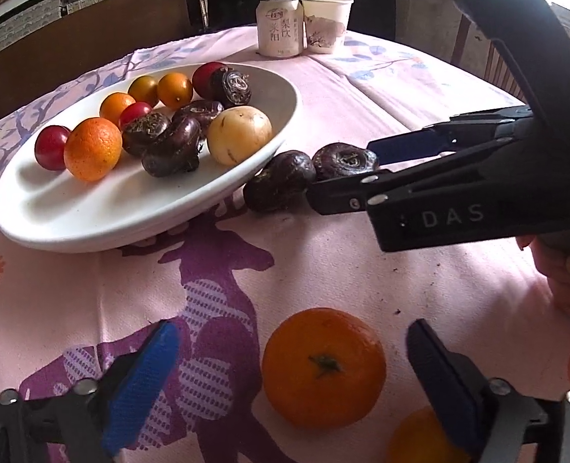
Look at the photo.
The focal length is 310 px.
depth reading for the paper cup at (x=326, y=22): 34.8 centimeters
farther object (the drink can at (x=278, y=27) | point (x=330, y=165)): The drink can at (x=278, y=27)
depth reading for the large orange at (x=324, y=368): 8.5 centimeters
the smaller orange at (x=421, y=460) distance from lens: 6.6 centimeters
depth at the white plate at (x=60, y=217): 17.1 centimeters
estimated depth of point (x=445, y=125): 15.9 centimeters
lens-to-point (x=293, y=27) distance: 35.1 centimeters
